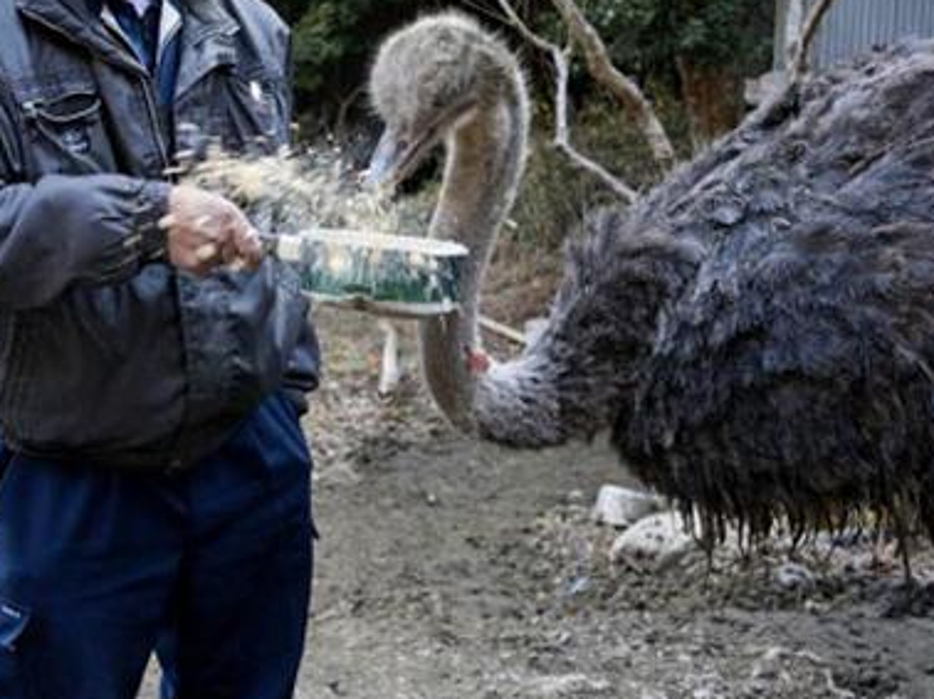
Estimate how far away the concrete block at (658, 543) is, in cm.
582.8
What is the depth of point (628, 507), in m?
6.23
